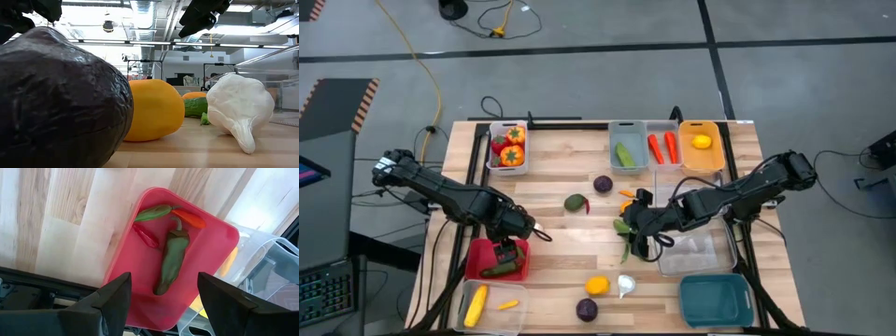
From the red chili seen at (145, 237) to the dark green pepper seen at (170, 261) it is 5.0 centimeters.
Of pixel (263, 233) and the red chili seen at (145, 237), nearest the camera position is the red chili seen at (145, 237).
The straight-line distance between the red basket seen at (135, 266) and pixel (222, 235) is 13.6 centimeters.
In the real scene, pixel (264, 225) and pixel (46, 295) are separated by 36.7 centimeters, point to point.
Looking through the camera, the dark green pepper seen at (170, 261) is about 21.6 centimeters away.
The estimated depth of the red basket seen at (135, 266) from the camera is 24.8 centimeters.
In the depth comparison of pixel (222, 235) and pixel (54, 266), the closer one is pixel (222, 235).
